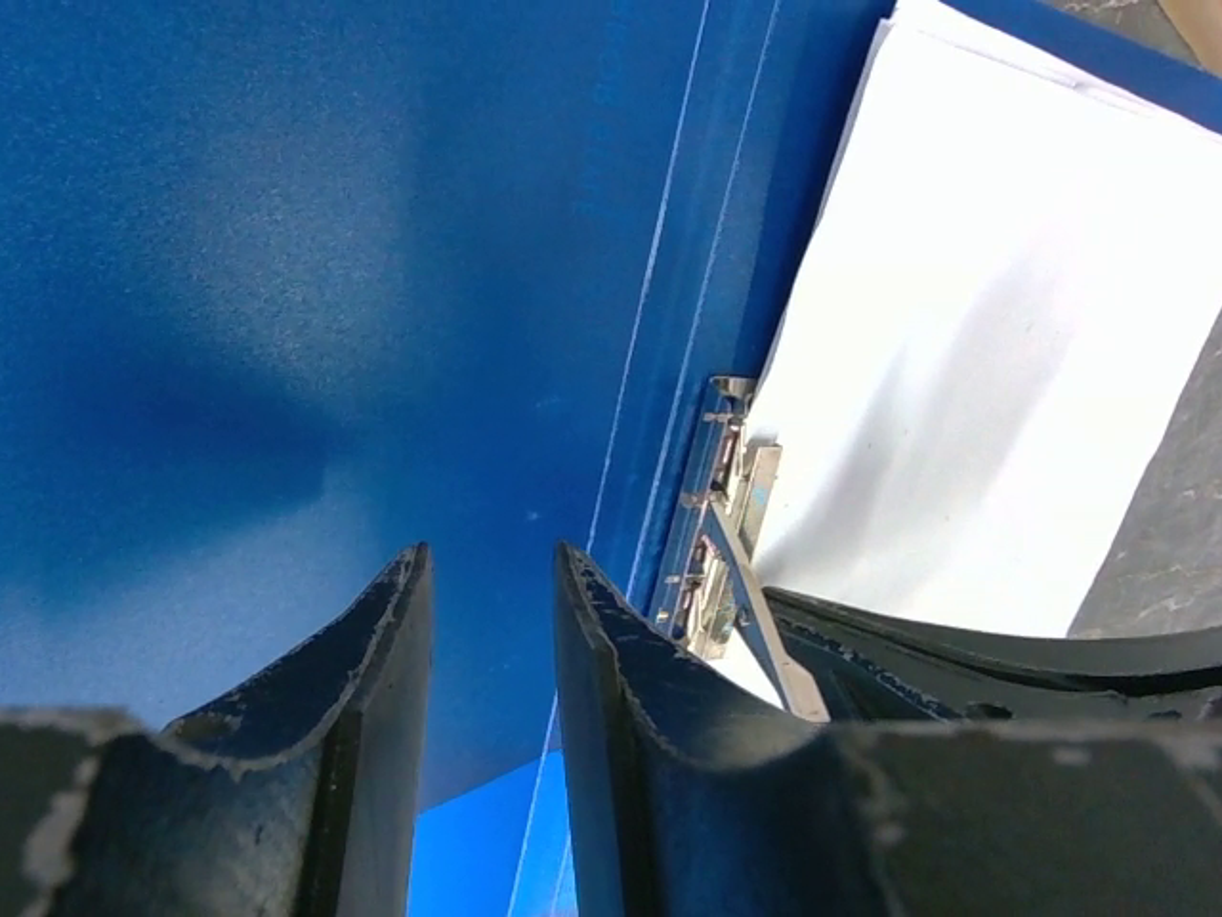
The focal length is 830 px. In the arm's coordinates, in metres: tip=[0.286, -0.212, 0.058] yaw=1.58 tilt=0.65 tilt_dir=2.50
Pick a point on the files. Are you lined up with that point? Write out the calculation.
Files: at (997, 325)
Going straight down, the gripper lands at: (405, 471)
Error right in the picture ≈ 0.198 m
Error up in the picture ≈ 0.015 m
Picture right, in the arm's axes = (cos(yaw), sin(yaw)) = (cos(1.58), sin(1.58)) = (-0.009, 1.000)
Picture up, in the arm's axes = (-sin(yaw), cos(yaw)) = (-1.000, -0.009)
Move = error right · picture right + error up · picture up = 0.198 · (-0.009, 1.000) + 0.015 · (-1.000, -0.009) = (-0.017, 0.198) m
Goal = tip + move = (0.286, -0.212) + (-0.017, 0.198) = (0.269, -0.014) m
Distance to move = √((-0.017)² + 0.198²) = 0.199 m
Lined up (within 0.02 m)? 0.199 ≥ 0.02, so no
